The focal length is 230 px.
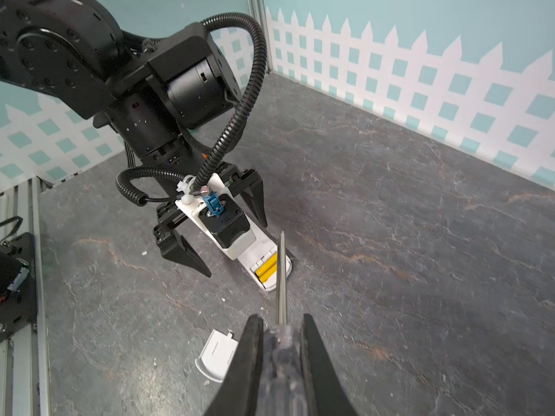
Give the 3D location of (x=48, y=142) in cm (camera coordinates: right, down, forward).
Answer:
(-56.1, -15.1, 57.8)

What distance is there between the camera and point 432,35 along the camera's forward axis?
1.328 ft

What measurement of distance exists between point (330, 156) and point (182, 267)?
1.101 feet

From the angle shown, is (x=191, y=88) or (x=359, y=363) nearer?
(x=191, y=88)

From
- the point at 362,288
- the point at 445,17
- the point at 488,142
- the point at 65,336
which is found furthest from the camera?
the point at 488,142

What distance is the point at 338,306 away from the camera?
30.8 centimetres

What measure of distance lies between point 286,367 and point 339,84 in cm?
68.2

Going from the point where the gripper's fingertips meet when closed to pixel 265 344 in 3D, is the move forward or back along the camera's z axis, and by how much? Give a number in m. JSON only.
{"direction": "back", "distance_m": 0.018}

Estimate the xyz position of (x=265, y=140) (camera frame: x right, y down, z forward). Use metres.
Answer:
(-0.027, -0.149, 0.544)

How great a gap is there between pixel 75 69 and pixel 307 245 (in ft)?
1.038

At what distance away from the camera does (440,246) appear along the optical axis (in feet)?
1.091

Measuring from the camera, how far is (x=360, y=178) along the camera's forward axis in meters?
0.431

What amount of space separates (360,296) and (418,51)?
444 millimetres

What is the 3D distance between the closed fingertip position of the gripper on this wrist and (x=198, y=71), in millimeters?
205

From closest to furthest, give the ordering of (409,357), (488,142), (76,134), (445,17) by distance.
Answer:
(409,357) < (445,17) < (488,142) < (76,134)

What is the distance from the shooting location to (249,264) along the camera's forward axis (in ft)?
1.123

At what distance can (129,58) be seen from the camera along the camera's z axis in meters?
0.214

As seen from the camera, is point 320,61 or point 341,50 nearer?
point 341,50

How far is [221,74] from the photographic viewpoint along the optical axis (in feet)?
0.670

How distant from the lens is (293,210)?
0.412 m

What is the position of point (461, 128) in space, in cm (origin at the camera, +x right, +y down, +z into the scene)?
(36.6, -14.7, 45.0)

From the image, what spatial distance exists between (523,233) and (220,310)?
0.437 meters

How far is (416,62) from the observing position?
44.9 centimetres

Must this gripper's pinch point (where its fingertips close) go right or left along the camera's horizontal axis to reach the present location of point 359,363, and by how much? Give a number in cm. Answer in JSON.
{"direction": "right", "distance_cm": 9.3}

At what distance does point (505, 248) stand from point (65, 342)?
0.621 m

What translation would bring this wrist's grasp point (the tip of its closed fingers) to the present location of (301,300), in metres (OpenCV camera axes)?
(0.033, 0.069, 0.224)

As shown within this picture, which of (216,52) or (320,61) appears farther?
(320,61)
